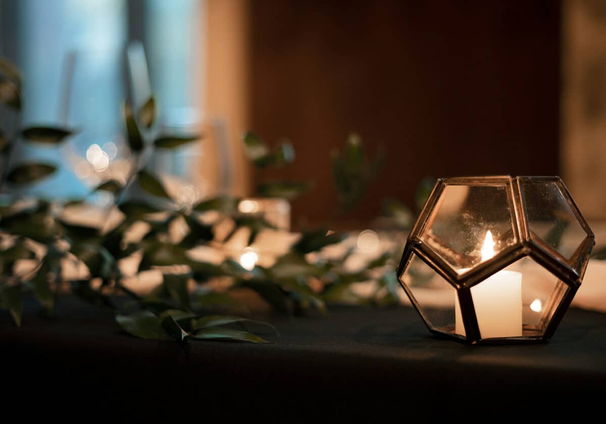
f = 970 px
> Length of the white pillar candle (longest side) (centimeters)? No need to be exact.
Estimated 7 centimeters.
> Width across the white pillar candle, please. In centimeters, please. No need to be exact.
4 centimeters, roughly.
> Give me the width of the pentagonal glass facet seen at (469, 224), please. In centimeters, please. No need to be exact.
Approximately 6 centimeters.
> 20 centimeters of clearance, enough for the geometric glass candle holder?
Yes.
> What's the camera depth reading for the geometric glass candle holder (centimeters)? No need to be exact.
I'd say 61 centimeters.
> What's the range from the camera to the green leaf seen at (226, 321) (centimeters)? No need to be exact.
66 centimeters or so.
